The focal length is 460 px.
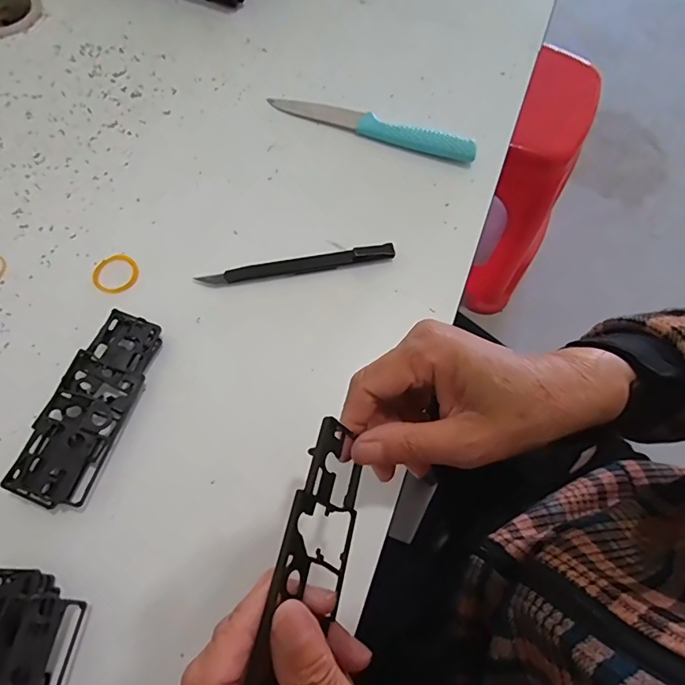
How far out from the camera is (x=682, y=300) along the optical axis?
1.462 m

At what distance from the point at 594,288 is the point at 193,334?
1.466 m

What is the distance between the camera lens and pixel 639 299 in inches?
57.50

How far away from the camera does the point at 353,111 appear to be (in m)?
0.403

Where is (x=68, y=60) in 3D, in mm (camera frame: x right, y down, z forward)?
(-251, -259, 421)

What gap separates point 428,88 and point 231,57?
18.5 cm

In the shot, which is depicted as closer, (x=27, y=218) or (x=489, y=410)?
(x=489, y=410)

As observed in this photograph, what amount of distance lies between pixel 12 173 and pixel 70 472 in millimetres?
258

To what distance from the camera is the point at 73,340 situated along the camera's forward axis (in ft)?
1.061

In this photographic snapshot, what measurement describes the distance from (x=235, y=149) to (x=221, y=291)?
0.135 metres

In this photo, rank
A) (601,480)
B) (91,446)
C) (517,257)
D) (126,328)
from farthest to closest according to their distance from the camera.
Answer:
(517,257) > (601,480) > (126,328) > (91,446)

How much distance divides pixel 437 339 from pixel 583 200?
1400 mm

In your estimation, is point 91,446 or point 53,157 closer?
point 91,446

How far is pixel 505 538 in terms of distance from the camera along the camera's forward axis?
0.353m

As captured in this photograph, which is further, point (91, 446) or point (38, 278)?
point (38, 278)

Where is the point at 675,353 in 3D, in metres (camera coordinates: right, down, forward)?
(0.186, 0.006, 0.257)

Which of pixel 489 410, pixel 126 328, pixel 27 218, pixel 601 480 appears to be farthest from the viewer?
pixel 601 480

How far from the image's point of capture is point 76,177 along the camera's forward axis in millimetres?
374

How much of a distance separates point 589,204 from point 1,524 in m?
1.535

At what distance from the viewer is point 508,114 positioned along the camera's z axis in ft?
1.312

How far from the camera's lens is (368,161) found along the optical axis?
384mm

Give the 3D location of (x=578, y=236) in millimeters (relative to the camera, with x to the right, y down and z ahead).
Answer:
(730, -328, 1420)

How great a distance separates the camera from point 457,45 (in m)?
0.442
